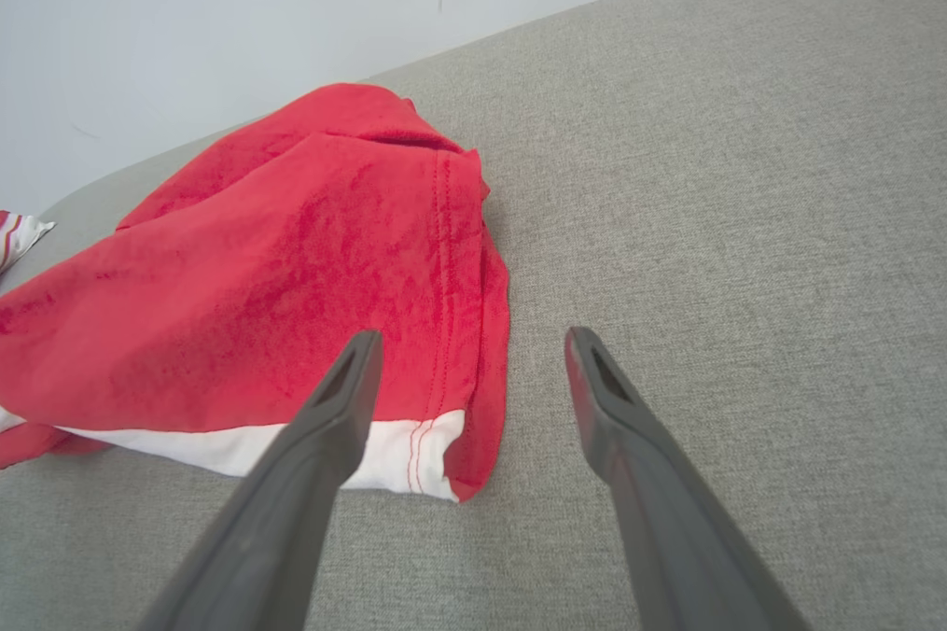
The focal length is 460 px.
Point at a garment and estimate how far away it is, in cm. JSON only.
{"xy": [308, 240], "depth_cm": 18.7}
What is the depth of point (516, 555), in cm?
15.4
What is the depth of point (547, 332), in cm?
18.8
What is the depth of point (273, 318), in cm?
19.3
